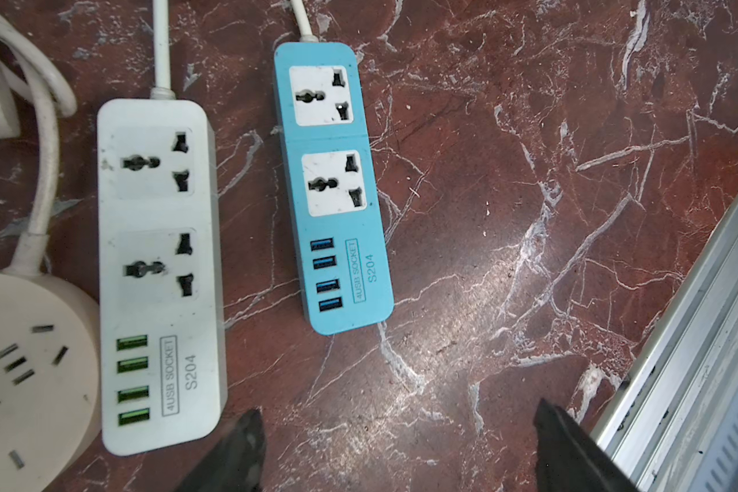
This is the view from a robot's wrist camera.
Quick check: is the blue power strip at (320,108) more than 3cm wide? Answer yes or no. yes
In terms of the image's left and right, which way does the blue power strip at (320,108) go to reach the white power strip at (163,351)? left
quick one: in the image, would the blue power strip at (320,108) go down or up to get to the white power strip at (163,351)? down
